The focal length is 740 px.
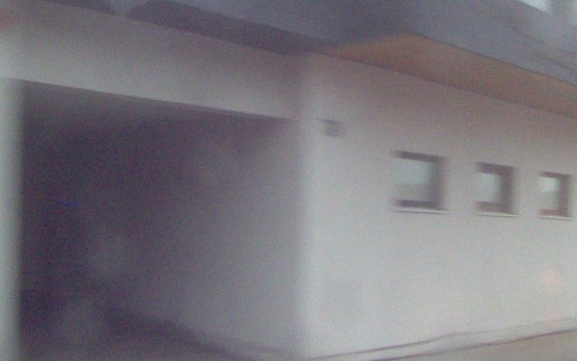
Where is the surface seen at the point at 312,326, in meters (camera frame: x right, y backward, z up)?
(0.23, -7.30, -1.38)

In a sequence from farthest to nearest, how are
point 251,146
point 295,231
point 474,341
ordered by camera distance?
1. point 474,341
2. point 251,146
3. point 295,231

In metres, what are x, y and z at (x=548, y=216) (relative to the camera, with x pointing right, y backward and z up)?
(3.69, -10.85, -0.50)

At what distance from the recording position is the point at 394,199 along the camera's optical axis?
8.25m

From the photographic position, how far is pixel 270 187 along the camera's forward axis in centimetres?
782

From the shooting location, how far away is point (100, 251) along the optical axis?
36.5ft

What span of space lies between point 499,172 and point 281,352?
4.40 m

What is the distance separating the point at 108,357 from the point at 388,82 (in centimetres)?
410

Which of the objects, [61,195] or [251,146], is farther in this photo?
[61,195]

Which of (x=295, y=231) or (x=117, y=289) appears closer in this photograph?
(x=295, y=231)

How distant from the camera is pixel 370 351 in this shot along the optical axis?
307 inches

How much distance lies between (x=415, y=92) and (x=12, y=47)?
4.62 metres

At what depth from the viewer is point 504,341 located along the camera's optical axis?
9.60 meters

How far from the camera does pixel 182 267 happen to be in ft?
30.1

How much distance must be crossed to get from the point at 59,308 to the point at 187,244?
2947 mm

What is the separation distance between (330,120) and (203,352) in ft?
8.78

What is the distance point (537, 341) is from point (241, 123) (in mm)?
4804

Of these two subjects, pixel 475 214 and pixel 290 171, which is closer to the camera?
pixel 290 171

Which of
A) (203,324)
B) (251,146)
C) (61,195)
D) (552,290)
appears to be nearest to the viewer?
(251,146)

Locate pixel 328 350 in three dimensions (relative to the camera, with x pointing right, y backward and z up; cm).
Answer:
(39, -741, -165)

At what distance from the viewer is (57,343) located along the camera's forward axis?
806cm

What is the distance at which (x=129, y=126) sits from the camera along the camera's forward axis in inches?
412

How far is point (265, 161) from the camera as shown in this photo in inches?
312
